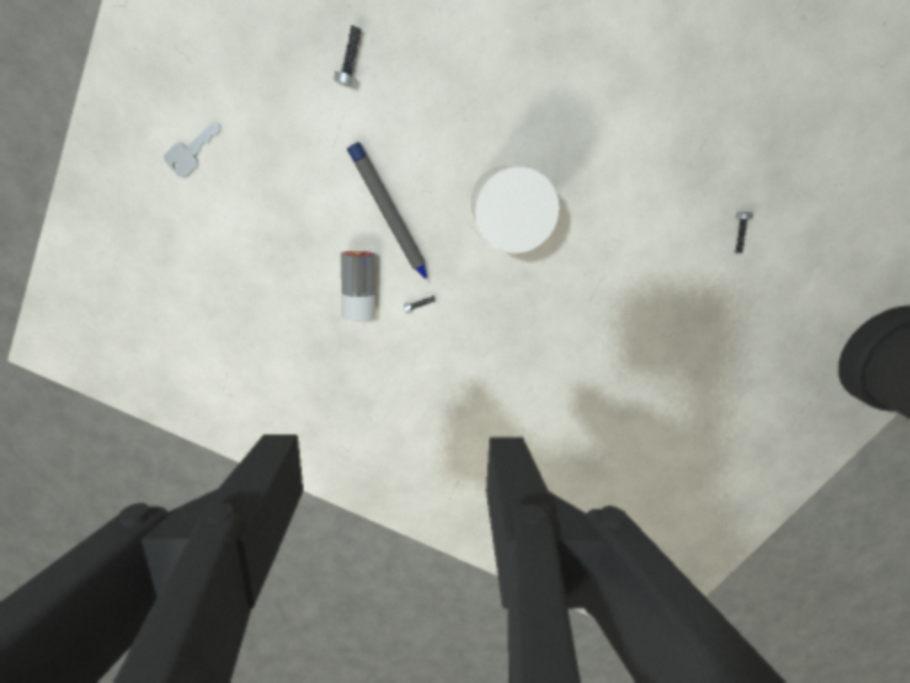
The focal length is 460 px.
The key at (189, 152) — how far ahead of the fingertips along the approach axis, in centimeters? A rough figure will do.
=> 26 centimeters
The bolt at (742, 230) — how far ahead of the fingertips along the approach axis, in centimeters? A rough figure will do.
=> 25 centimeters
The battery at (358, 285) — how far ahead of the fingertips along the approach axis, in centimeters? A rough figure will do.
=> 24 centimeters
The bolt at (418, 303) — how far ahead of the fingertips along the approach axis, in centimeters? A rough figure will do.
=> 26 centimeters
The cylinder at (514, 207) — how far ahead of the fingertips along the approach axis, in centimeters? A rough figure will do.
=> 19 centimeters
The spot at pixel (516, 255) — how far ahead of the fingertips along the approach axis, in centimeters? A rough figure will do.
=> 26 centimeters
